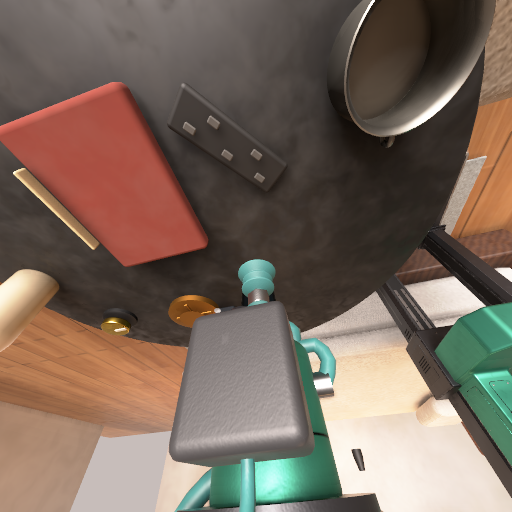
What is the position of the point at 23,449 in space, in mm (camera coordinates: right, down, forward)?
(-3882, 3230, 3377)

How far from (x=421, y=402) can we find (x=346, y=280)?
257.5cm

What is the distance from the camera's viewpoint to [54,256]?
364 millimetres

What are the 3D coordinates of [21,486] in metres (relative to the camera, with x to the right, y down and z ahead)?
(-3.785, 3.721, 3.265)

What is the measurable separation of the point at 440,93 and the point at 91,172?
0.38m

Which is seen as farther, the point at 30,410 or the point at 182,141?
the point at 30,410

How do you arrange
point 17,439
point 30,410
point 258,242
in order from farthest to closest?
1. point 30,410
2. point 17,439
3. point 258,242

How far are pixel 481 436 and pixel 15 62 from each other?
3.729ft

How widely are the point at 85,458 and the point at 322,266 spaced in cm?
673.9

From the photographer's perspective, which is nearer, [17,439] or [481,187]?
[481,187]

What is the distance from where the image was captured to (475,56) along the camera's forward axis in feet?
0.55

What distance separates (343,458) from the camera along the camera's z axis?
128.92 inches

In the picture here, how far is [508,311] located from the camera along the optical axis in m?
0.46

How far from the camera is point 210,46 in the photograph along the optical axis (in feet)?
0.66

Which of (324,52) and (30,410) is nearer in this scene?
(324,52)

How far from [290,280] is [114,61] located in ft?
1.32

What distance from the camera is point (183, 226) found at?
0.30m

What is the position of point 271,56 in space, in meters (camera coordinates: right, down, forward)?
(0.016, -0.204, 0.207)

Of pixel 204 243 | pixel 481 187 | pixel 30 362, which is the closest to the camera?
pixel 204 243

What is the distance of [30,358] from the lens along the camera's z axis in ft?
7.66

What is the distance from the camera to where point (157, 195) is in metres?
0.27

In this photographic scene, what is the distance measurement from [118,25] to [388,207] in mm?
396

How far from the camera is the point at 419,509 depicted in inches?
108.52
